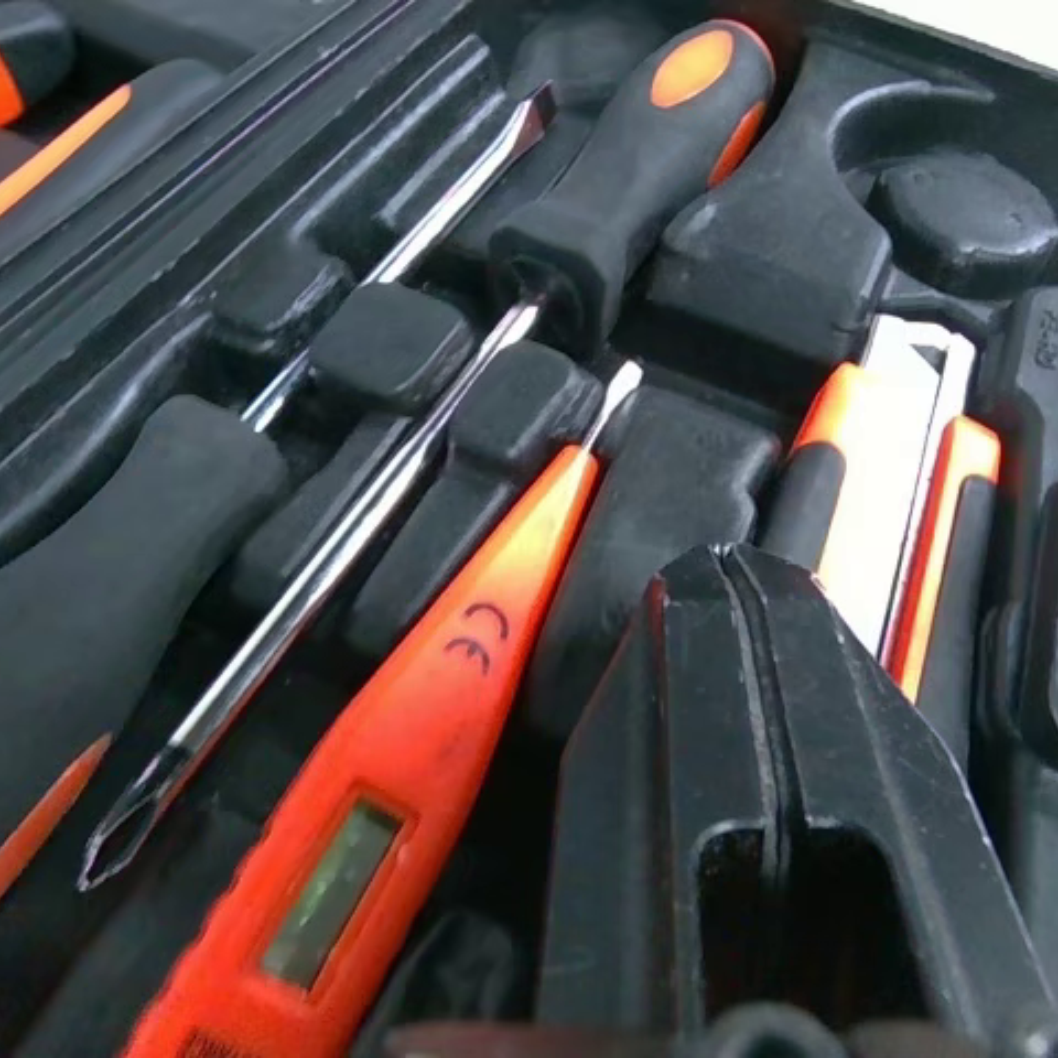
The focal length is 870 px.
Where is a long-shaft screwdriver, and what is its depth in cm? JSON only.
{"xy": [80, 662], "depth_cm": 9.1}
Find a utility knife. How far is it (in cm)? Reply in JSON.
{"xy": [900, 516], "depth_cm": 11.8}
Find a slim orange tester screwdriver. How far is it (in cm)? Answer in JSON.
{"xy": [389, 816], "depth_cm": 8.8}
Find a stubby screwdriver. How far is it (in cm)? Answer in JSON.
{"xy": [633, 175], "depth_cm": 14.1}
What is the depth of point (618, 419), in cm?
11.8
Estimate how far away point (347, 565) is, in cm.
10.6
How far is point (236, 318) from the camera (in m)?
0.12
